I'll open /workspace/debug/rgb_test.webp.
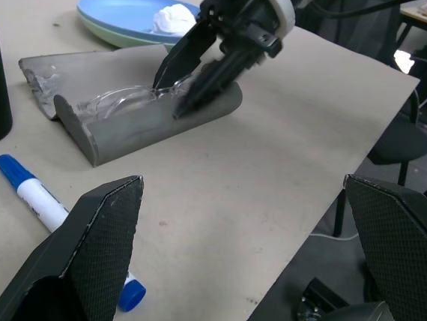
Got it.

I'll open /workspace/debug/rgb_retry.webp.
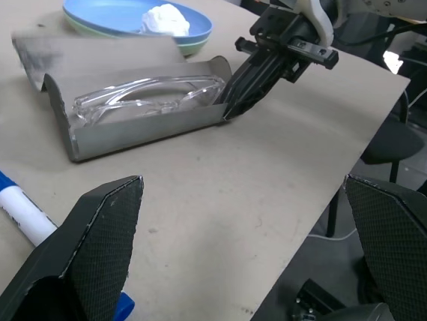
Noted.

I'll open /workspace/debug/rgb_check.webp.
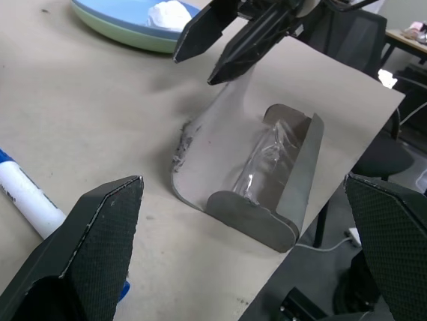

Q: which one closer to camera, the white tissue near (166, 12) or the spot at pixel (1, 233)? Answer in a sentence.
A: The spot at pixel (1, 233) is closer to the camera.
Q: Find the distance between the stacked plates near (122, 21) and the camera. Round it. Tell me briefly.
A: Approximately 30 cm.
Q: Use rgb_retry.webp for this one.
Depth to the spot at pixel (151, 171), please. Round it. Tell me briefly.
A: Maybe 18 cm.
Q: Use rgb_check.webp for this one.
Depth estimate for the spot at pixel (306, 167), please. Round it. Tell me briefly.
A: Looks like 22 cm.
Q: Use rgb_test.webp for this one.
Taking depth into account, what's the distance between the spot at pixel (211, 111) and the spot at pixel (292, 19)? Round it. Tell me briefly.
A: Roughly 10 cm.
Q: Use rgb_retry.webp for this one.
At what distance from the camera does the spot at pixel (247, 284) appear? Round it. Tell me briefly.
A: Approximately 14 cm.
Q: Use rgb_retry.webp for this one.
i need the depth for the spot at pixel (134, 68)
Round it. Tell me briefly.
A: Estimated at 25 cm.
